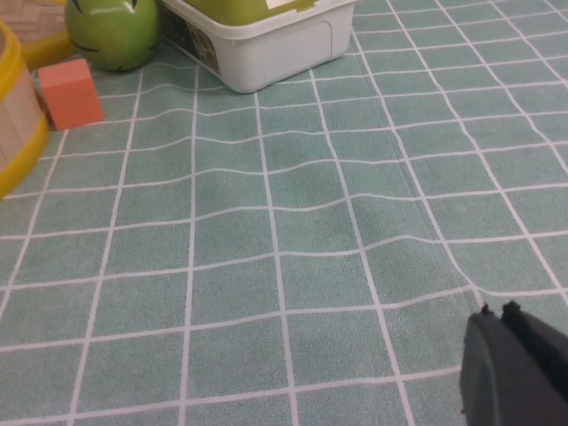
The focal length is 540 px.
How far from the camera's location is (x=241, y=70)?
0.412 m

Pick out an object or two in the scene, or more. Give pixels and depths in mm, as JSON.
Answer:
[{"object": "orange block", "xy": [70, 93], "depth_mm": 388}]

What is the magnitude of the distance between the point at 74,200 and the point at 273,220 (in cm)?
12.9

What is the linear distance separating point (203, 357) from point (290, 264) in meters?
0.069

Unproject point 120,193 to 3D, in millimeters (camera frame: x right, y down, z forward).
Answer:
(-104, -12, 343)

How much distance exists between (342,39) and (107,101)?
0.198 meters

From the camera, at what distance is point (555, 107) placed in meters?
0.390

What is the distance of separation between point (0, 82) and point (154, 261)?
0.153m

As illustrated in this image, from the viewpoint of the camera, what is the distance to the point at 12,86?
13.63 inches

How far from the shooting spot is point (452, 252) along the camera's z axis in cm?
28.9

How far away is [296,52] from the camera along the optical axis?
0.428m

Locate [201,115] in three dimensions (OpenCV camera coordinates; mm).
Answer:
(-62, -74, 408)

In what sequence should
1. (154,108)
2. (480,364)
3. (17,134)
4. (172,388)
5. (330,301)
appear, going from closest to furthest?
(480,364), (172,388), (330,301), (17,134), (154,108)

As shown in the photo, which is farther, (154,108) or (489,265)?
(154,108)

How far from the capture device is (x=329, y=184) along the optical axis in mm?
337

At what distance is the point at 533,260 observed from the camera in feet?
0.924

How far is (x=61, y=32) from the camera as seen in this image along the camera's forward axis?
0.487 metres

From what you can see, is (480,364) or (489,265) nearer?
(480,364)
